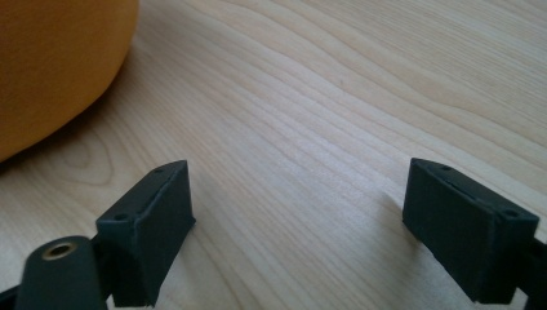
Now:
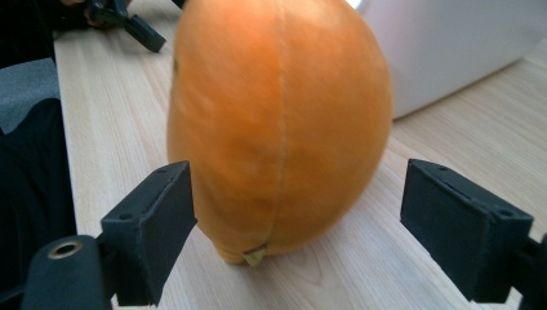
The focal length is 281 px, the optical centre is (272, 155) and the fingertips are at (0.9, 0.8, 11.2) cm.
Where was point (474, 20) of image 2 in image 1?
out of view
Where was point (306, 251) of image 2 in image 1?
[91, 145]
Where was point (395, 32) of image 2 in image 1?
out of view
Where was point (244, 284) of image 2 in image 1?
out of view
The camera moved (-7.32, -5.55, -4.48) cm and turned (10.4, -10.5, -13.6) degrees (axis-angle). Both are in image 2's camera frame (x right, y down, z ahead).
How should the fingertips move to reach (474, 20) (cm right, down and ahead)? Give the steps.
Match in image 1: out of view, so can't triangulate
Depth ≈ 21.0 cm
Right of the camera ≈ 15.3 cm
Down from the camera ≈ -10.3 cm
Offset = (right, down, depth) - fingertips = (15.3, -10.3, 21.0) - (0.9, 0.8, 11.2) = (14.4, -11.1, 9.8) cm
If I closed now, would that point be between the fingertips? no
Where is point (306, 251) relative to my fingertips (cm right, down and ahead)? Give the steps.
Match in image 1: (91, 145)
Lens distortion: small
Without the rotation = (91, 145) rotated by (-10.4, 10.5, 13.6) degrees = (158, 162)
Disparity in x = 158 - 306 = -148 px
Pixels from centre = 158 - 272 = -114 px
Depth = (focal length · move right - pixels from centre · move ahead) / disparity = (281 · (-7.32) - (-114) · (-4.48)) / (-148) = (-2056.92 - 510.72) / (-148) = -2567.64 / (-148) = 17.3 cm
Right of the camera = (x - centre x) · depth / focal length = (306 - 272) · 17.3 / 281 = 2.1 cm
Down from the camera = (y - centre y) · depth / focal length = (251 - 155) · 17.3 / 281 = 5.9 cm
Offset = (right, down, depth) - fingertips = (2.1, 5.9, 17.3) - (0.9, 0.8, 11.2) = (1.2, 5.1, 6.1) cm
If I closed now, would that point be between the fingertips? no
